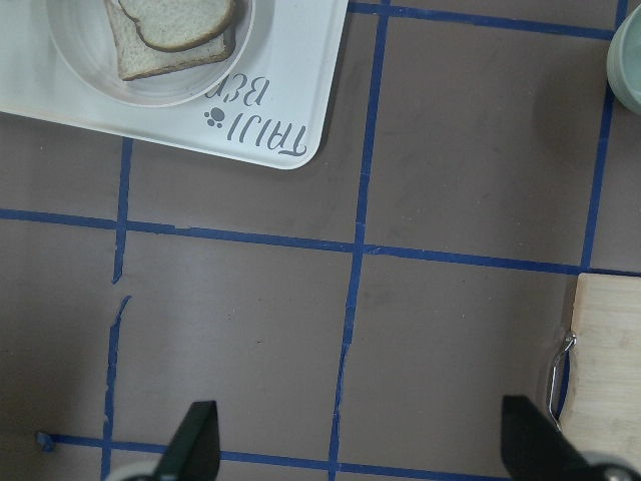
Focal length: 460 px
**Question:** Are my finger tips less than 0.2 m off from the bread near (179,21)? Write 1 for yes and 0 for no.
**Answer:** 0

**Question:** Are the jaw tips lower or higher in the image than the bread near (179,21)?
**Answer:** lower

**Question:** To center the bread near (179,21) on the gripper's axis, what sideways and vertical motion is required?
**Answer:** left 0.149 m and up 0.239 m

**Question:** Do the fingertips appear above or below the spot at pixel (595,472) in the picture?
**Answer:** above

